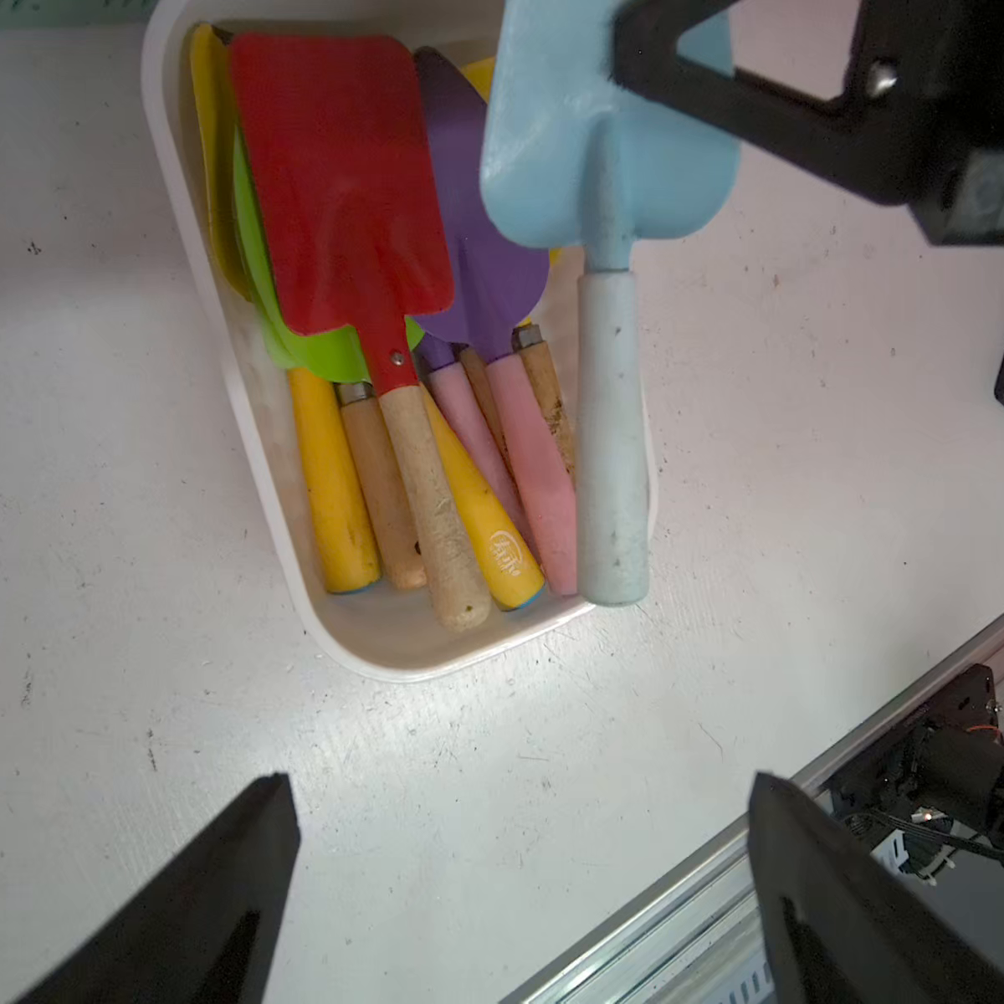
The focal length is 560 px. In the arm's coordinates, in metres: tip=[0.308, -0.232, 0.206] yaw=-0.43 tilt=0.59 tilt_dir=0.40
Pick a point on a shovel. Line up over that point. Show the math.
Shovel: at (612, 436)
Spot straight below the gripper: (362, 602)
Offset right in the picture ≈ 0.060 m
Offset up in the picture ≈ 0.064 m
Picture right, in the arm's axes = (cos(yaw), sin(yaw)) = (cos(-0.43), sin(-0.43)) = (0.909, -0.417)
Picture up, in the arm's axes = (-sin(yaw), cos(yaw)) = (0.417, 0.909)
Move = offset right × picture right + offset up × picture up = 0.060 × (0.909, -0.417) + 0.064 × (0.417, 0.909) = (0.081, 0.033) m
New position = tip + move = (0.308, -0.232) + (0.081, 0.033) = (0.389, -0.199) m
Length of the move = √(0.081² + 0.033²) = 0.087 m
Already lined up (within 0.02 m)? 0.087 ≥ 0.02, so no
